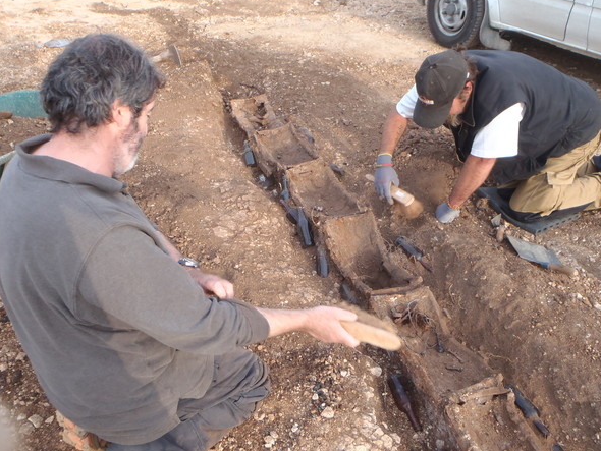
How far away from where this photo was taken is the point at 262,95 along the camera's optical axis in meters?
5.71

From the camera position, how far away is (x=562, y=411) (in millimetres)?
3000

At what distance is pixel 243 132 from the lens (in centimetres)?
543

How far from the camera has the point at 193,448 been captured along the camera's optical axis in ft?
7.48

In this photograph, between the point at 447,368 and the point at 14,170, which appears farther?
the point at 447,368

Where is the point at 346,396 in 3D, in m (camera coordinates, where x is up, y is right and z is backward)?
(-1.01, 0.27, -2.76)

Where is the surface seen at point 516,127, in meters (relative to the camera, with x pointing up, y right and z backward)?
(0.74, 1.65, -3.58)

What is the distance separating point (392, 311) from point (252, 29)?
6208 millimetres

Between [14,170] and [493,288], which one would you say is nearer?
[14,170]

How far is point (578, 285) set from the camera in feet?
11.9

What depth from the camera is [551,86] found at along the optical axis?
362 centimetres

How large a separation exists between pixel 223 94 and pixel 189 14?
3197 mm

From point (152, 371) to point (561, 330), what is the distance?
2.78 meters

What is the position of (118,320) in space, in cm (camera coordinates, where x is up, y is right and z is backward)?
(-34, -65, -165)

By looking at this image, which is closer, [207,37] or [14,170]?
[14,170]

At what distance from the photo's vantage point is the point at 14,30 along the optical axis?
7.42 meters

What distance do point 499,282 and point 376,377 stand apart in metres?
1.32

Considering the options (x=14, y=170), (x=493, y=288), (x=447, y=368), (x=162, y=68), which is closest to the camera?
(x=14, y=170)

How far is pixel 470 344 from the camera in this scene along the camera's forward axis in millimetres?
3475

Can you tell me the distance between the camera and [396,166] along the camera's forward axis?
482 cm

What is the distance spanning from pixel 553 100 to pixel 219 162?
2969 millimetres

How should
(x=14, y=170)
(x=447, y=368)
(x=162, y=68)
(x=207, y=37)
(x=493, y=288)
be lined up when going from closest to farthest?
1. (x=14, y=170)
2. (x=447, y=368)
3. (x=493, y=288)
4. (x=162, y=68)
5. (x=207, y=37)

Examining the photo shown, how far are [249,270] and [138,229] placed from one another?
1.91 m
